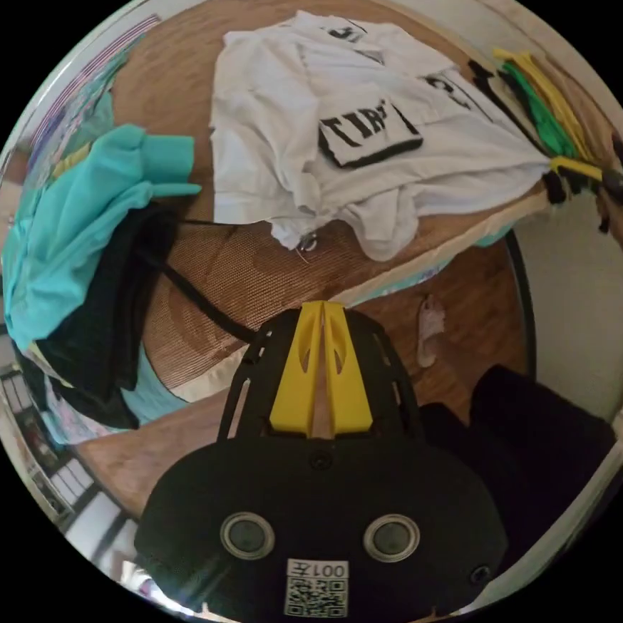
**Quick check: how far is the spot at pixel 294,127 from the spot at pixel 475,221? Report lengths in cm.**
about 25.9 cm

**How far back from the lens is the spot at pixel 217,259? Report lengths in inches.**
about 8.4 in

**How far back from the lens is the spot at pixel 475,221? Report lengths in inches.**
about 7.8 in

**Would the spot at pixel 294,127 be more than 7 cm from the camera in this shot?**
yep

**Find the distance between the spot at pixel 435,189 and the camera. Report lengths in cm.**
about 18.6 cm

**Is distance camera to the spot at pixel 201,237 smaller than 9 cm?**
nope

